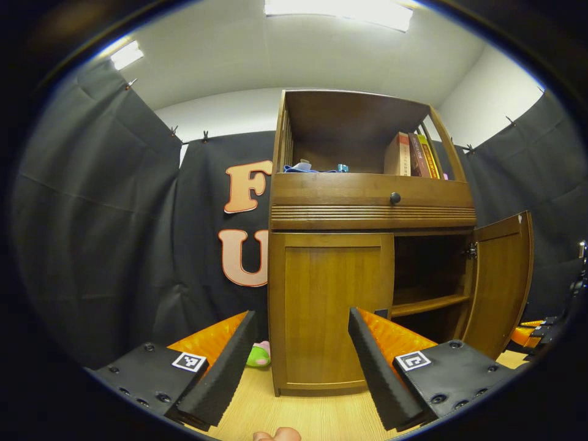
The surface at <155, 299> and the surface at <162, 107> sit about 290.0 cm from each other.
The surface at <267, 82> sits 180.5 cm from the camera.
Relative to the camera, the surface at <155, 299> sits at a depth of 68.9 cm.
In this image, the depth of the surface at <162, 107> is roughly 189.7 cm.
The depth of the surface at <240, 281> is 88.1 cm.
